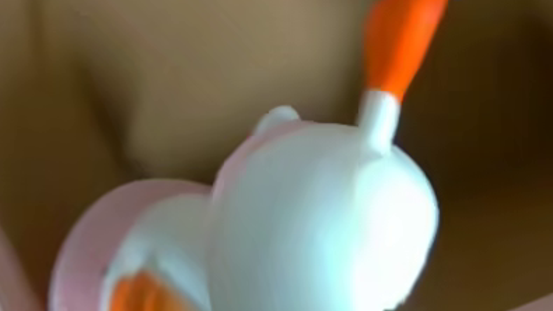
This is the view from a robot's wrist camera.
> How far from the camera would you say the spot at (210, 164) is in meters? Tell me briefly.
About 0.198 m.
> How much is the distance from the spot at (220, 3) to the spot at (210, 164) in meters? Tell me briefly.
Best guess: 0.068 m.
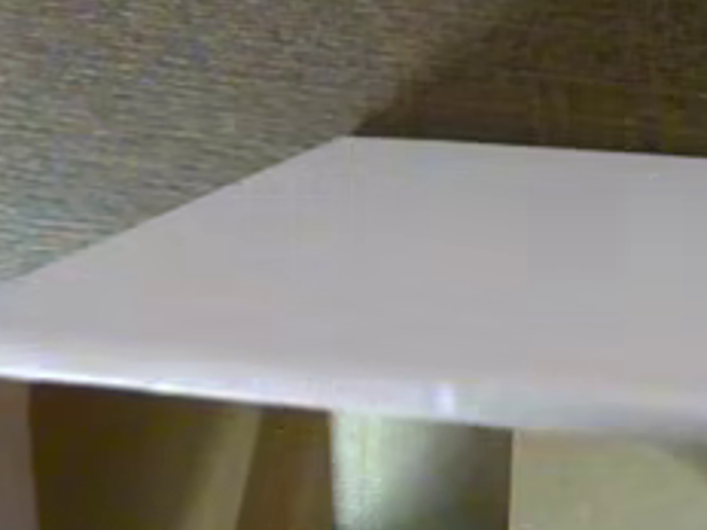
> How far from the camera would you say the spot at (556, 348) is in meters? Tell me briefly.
About 0.061 m.
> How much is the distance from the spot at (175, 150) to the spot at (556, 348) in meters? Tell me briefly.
Best guess: 0.118 m.
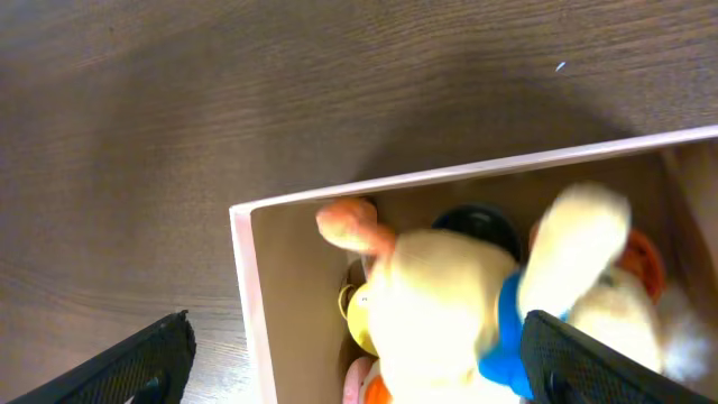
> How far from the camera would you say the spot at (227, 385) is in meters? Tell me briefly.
About 0.322 m.
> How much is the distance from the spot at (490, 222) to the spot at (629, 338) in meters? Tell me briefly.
Best guess: 0.082 m.
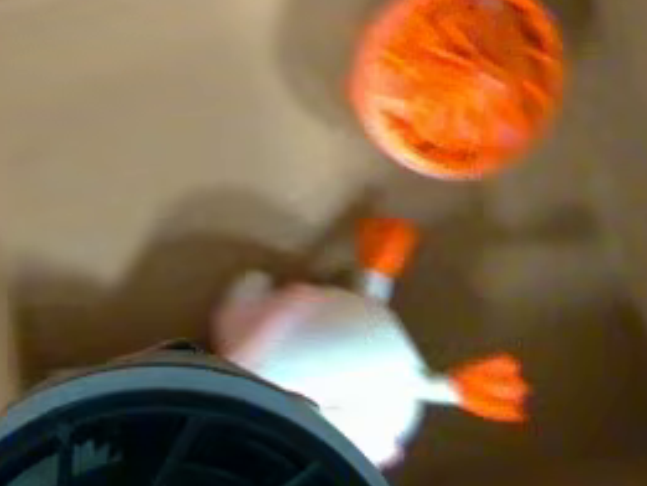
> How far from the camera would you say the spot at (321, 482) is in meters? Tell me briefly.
About 0.085 m.
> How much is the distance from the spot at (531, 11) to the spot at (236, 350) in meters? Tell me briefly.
Best guess: 0.115 m.
